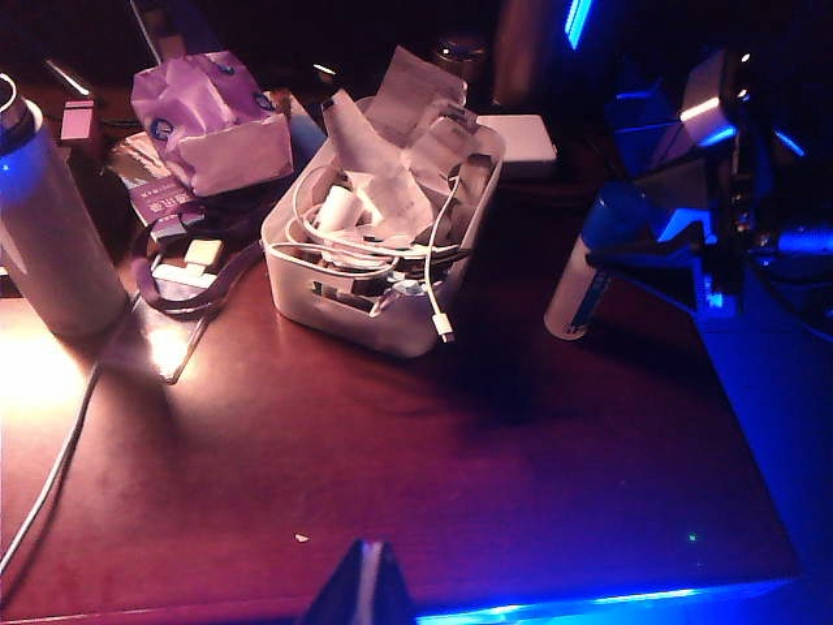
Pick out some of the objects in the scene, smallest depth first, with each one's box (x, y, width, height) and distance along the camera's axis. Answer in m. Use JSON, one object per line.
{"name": "white bottle", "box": [0, 74, 126, 263], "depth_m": 0.409}
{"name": "white cable", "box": [0, 362, 102, 215], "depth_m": 0.424}
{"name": "white bottle", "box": [544, 234, 66, 106], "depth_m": 0.468}
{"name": "white plastic basket", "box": [262, 126, 243, 231], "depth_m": 0.471}
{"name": "white cable", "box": [292, 165, 166, 94], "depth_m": 0.481}
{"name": "white box", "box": [478, 115, 79, 65], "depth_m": 0.631}

